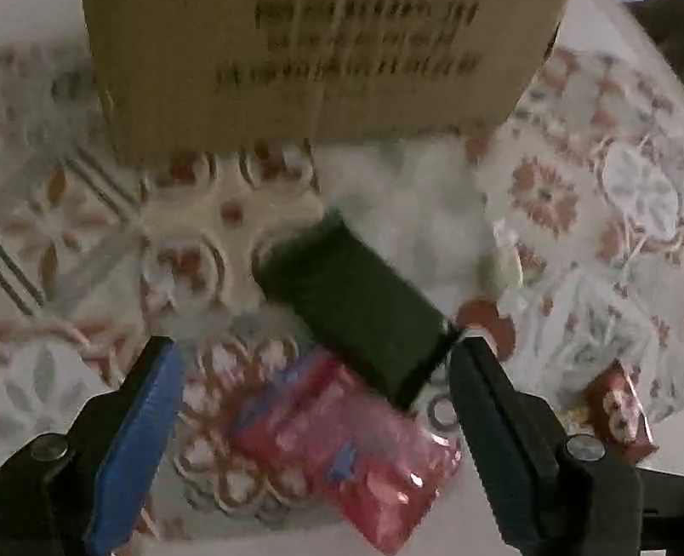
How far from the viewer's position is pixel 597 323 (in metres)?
0.26

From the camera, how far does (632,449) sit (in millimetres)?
216

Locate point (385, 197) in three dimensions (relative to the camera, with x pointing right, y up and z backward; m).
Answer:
(0.023, 0.042, -0.273)

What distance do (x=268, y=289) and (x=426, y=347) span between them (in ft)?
0.25

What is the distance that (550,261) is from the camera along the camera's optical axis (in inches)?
10.85

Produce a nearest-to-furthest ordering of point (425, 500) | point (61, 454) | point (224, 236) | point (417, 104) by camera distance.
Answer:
1. point (61, 454)
2. point (425, 500)
3. point (224, 236)
4. point (417, 104)

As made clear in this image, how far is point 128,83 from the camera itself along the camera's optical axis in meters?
0.19

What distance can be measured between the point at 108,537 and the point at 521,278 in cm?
22.8

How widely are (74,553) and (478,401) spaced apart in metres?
0.08

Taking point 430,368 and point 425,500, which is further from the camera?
point 430,368

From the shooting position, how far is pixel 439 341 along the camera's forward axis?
0.760 ft

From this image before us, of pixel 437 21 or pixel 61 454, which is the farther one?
pixel 437 21

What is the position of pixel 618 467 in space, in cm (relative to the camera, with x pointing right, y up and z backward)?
(4.5, -3.2, -7.3)

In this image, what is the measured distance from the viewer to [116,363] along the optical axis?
20.8cm

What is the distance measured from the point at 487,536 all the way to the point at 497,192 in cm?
18.5

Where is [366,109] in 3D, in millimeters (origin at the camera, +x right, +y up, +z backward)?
(13, 85, -257)

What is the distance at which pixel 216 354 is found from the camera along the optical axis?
0.22m

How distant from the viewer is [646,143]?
343 millimetres

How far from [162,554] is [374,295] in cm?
14.5

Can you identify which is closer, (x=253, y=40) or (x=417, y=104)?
(x=253, y=40)

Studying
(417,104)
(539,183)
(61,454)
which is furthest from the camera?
(539,183)

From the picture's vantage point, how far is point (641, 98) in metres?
0.37

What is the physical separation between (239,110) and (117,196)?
7.5 centimetres
